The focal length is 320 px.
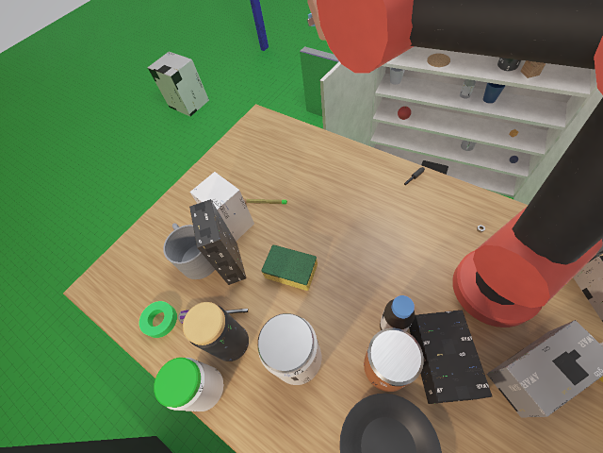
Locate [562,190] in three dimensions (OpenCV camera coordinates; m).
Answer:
(0.266, -0.037, 0.326)

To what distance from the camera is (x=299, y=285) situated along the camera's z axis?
23.52 inches

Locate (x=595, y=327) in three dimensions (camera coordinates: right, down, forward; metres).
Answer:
(0.482, 0.166, 0.522)

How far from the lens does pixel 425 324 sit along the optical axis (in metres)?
0.493

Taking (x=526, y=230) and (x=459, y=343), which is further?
(x=459, y=343)

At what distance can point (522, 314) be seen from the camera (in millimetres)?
513

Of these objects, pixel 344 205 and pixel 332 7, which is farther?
pixel 344 205

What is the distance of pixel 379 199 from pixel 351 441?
450mm

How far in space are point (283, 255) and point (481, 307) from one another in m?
0.353

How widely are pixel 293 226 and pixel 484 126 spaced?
134.9 cm

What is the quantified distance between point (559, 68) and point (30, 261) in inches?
109.04

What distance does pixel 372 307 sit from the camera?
22.85 inches

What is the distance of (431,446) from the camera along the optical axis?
453 mm

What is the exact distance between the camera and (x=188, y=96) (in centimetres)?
226.9

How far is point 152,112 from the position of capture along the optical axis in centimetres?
244.0

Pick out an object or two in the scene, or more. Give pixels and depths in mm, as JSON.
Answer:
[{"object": "mug", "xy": [185, 251], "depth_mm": 677}, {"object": "jar", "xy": [289, 348], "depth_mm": 428}, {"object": "can", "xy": [393, 360], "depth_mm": 431}]

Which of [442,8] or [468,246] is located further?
[468,246]

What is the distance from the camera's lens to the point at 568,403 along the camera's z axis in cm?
47.4
